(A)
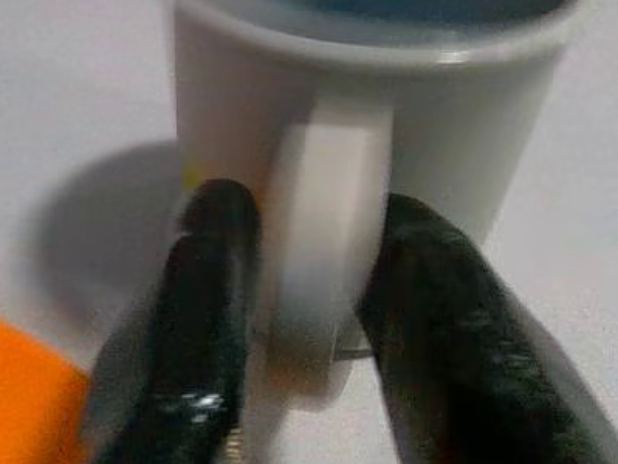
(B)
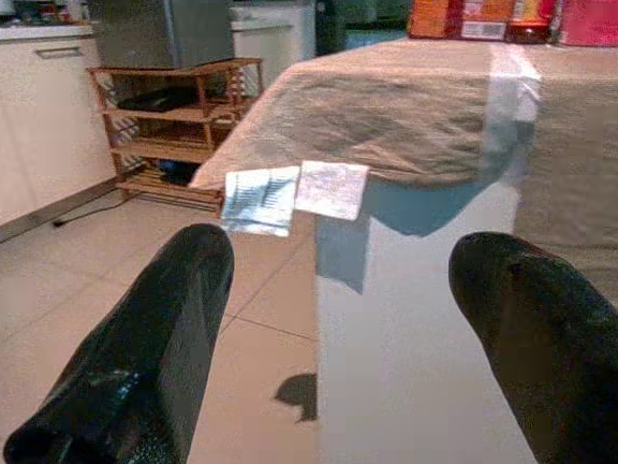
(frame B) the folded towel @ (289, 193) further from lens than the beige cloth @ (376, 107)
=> Yep
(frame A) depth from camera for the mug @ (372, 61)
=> ~8.7 cm
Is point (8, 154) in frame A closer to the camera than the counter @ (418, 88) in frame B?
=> Yep
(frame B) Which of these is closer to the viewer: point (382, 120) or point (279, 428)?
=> Point (382, 120)
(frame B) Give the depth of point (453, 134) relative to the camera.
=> ~32.8 cm
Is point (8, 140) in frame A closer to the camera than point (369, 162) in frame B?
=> Yep
